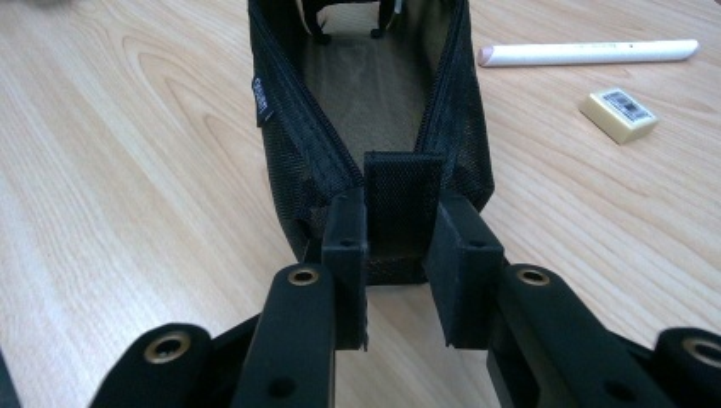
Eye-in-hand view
Quick one: is the small eraser under 49 millimetres wide? Yes.
For my depth test, please say which of the white pen and the small eraser is the farther object. Tell me briefly. The white pen is deeper.
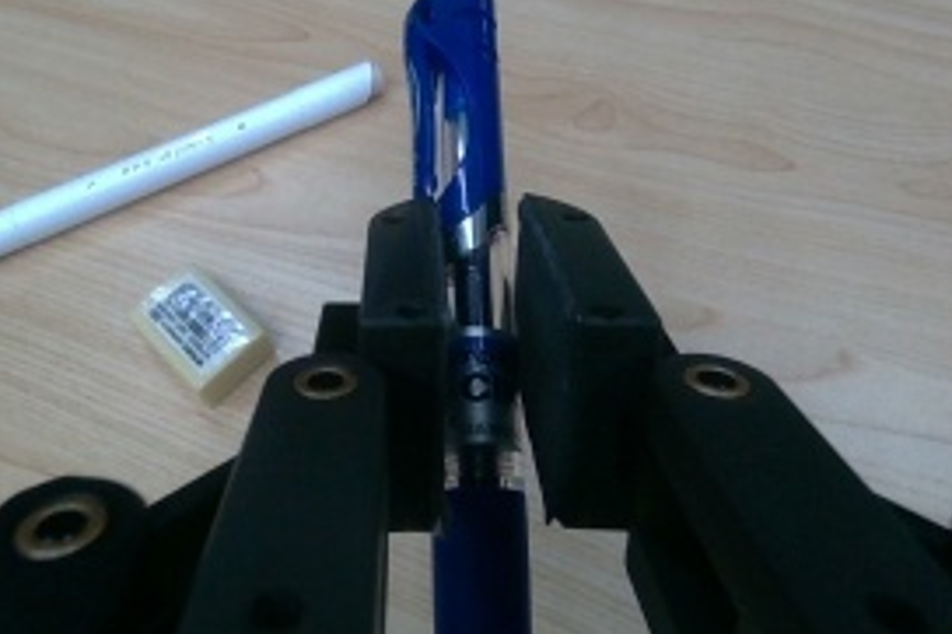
For my depth test, please say which of the eraser and the white marker is the farther object. Tell me briefly. The white marker is deeper.
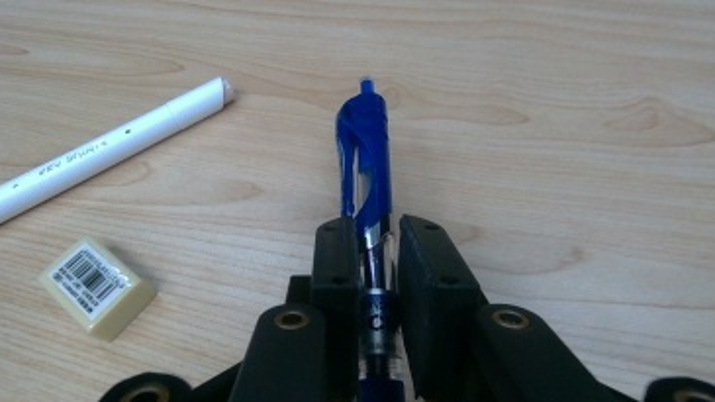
For my depth test, please say which of the white marker and the eraser is the farther object. Tell me briefly. The white marker is deeper.
